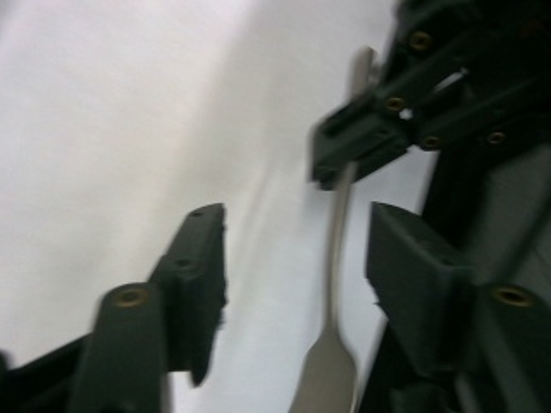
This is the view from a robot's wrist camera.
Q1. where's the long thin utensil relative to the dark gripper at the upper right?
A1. between its jaws

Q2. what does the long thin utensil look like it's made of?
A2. metal

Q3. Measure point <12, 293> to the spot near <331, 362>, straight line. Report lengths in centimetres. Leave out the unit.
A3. 14.5

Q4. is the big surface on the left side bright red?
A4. No, that surface is white.

